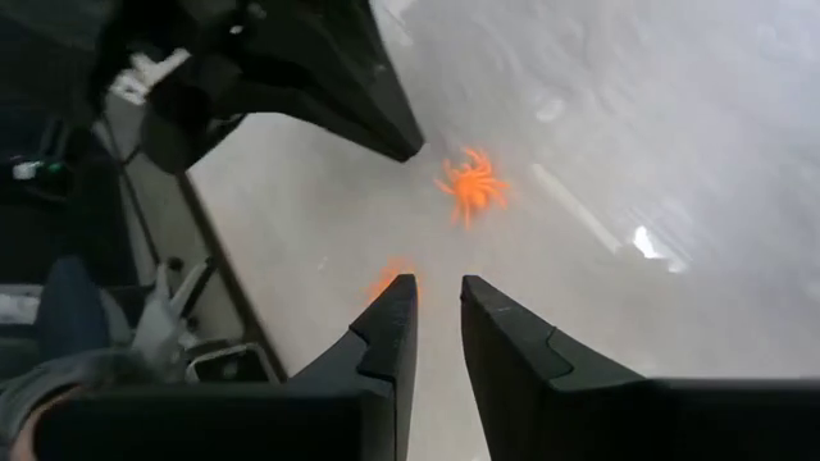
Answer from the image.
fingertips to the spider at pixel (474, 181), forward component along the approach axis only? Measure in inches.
3.2 inches
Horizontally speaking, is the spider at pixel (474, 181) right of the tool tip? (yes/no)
yes
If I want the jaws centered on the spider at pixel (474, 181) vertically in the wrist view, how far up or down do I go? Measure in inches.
0.5 inches up
